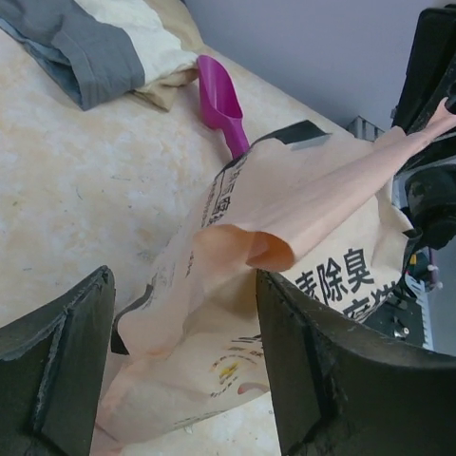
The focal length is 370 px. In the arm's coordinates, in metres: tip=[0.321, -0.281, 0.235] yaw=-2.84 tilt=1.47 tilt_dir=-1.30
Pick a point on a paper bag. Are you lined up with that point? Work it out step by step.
Paper bag: at (306, 213)
Going straight down, the gripper lands at: (171, 296)
Error right in the picture: about 0.024 m
Error up in the picture: about 0.002 m
Picture right, in the arm's axes = (cos(yaw), sin(yaw)) = (cos(-2.84), sin(-2.84)) = (-0.955, -0.297)
Picture up, in the arm's axes = (-sin(yaw), cos(yaw)) = (0.297, -0.955)
Move = error right * picture right + error up * picture up = 0.024 * (-0.955, -0.297) + 0.002 * (0.297, -0.955) = (-0.022, -0.009) m
Goal = tip + move = (0.321, -0.281) + (-0.022, -0.009) = (0.299, -0.290) m
Length of the move = sqrt((-0.022)^2 + (-0.009)^2) = 0.024 m
Lined up (within 0.02 m)? 0.024 >= 0.02, so no
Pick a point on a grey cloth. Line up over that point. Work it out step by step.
Grey cloth: at (86, 54)
Going straight down, the gripper lands at: (171, 296)
Error right in the picture: about -0.082 m
Error up in the picture: about 0.352 m
Picture right, in the arm's axes = (cos(yaw), sin(yaw)) = (cos(-2.84), sin(-2.84)) = (-0.955, -0.297)
Picture up, in the arm's axes = (-sin(yaw), cos(yaw)) = (0.297, -0.955)
Move = error right * picture right + error up * picture up = -0.082 * (-0.955, -0.297) + 0.352 * (0.297, -0.955) = (0.183, -0.312) m
Goal = tip + move = (0.321, -0.281) + (0.183, -0.312) = (0.504, -0.593) m
Length of the move = sqrt(0.183^2 + (-0.312)^2) = 0.362 m
Lined up to begin with (within 0.02 m)? 0.362 >= 0.02, so no
